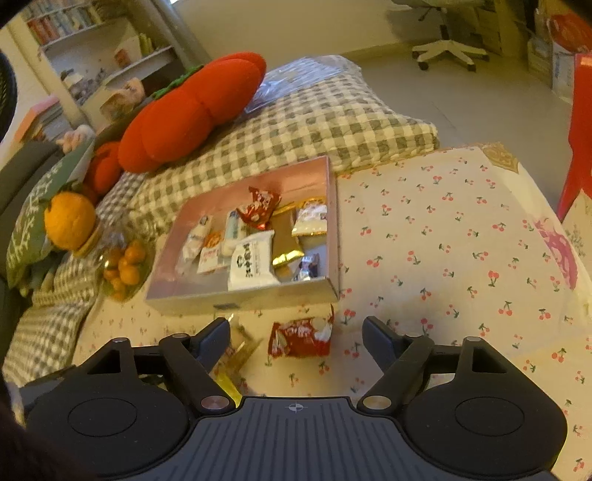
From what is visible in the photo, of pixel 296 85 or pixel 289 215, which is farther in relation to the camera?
pixel 296 85

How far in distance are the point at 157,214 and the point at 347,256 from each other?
36.7 cm

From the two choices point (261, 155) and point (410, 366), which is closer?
point (410, 366)

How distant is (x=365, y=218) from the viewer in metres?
0.33

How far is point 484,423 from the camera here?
4.1 cm

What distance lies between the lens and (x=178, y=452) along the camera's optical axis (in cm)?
3.9

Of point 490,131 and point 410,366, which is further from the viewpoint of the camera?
point 490,131

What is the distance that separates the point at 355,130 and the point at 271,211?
0.17m

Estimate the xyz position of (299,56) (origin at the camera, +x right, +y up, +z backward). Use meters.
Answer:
(0.018, 1.547, -1.749)

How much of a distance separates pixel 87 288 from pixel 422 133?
68.5 centimetres

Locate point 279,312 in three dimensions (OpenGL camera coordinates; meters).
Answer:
(-0.018, -0.061, -0.294)

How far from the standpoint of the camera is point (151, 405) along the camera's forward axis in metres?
0.05

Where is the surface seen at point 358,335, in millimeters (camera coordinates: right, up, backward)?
(57, -75, -246)

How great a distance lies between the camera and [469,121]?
91.0 centimetres

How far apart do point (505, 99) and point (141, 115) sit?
1.51m

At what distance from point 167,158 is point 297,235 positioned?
299 millimetres

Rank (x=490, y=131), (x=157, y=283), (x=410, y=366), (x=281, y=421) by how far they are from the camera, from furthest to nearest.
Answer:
(x=490, y=131)
(x=157, y=283)
(x=410, y=366)
(x=281, y=421)

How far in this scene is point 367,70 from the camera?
5.095ft

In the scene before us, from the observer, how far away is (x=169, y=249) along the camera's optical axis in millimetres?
389

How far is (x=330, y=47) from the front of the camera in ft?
5.48

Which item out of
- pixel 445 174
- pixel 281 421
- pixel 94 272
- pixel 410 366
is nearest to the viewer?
pixel 281 421

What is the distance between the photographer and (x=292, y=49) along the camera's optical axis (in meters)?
1.70

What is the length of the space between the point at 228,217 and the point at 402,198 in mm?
242
